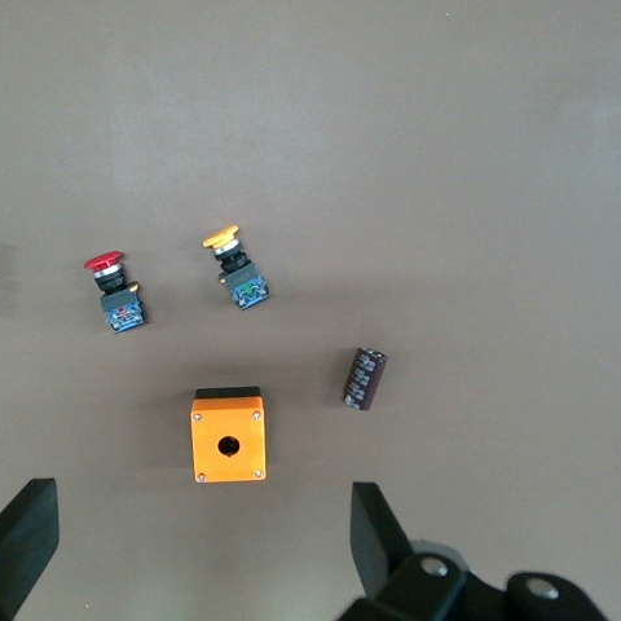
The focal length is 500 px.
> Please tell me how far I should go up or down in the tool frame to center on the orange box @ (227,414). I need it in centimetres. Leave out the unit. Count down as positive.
7.8
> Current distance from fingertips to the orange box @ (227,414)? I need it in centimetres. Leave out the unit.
33.0
